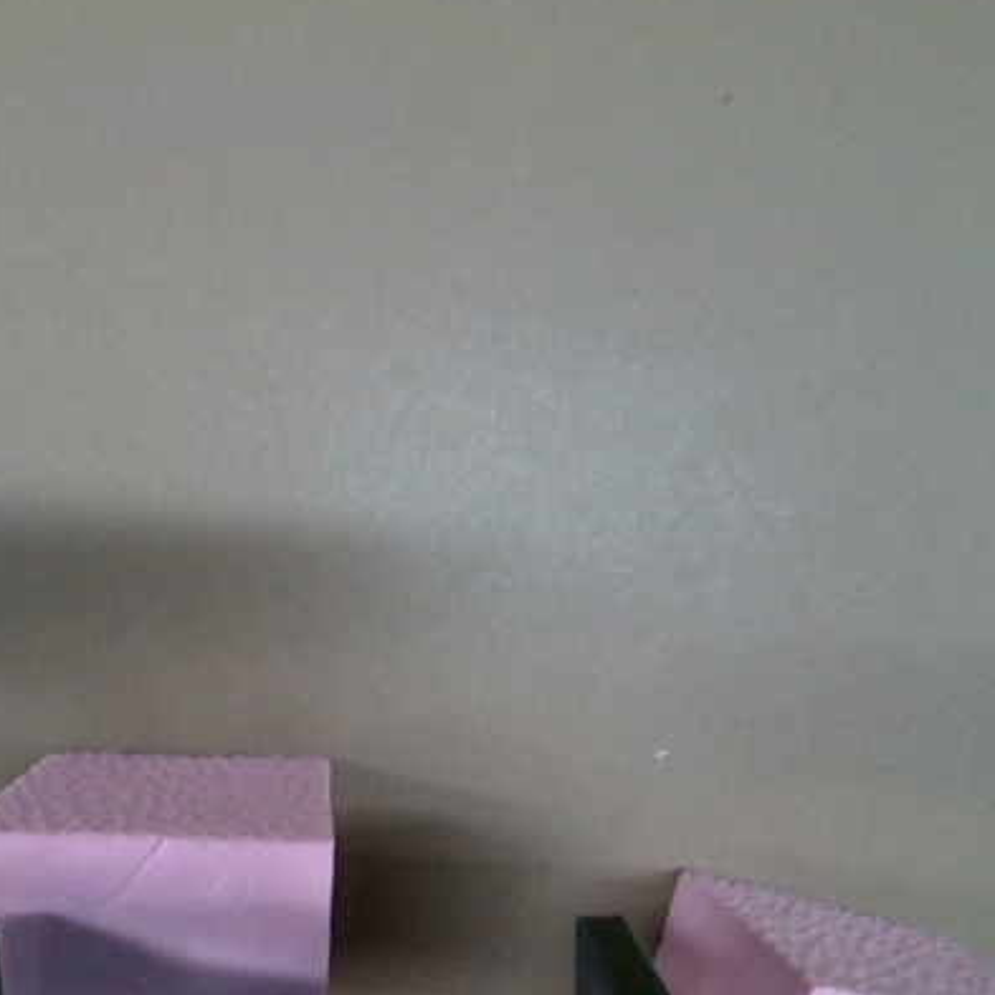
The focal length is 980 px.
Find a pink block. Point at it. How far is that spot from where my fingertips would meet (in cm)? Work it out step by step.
Where the fingertips would meet: pixel (291, 932), depth ~ 16.4 cm
Pink block: pixel (155, 889), depth ~ 15.0 cm
Ahead = object depth - fingertip depth = 15.0 - 16.4 = -1.4 cm
Right of the fingertips ~ -2.0 cm
Down from the fingertips ~ -1.2 cm
Total distance = sqrt(ahead**2 + right**2 + down**2) = sqrt((-1.4)**2 + (-2.0)**2 + (-1.2)**2) = 2.7 cm
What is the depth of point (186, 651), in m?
0.205
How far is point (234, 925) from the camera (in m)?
0.150
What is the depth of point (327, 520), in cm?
20.5
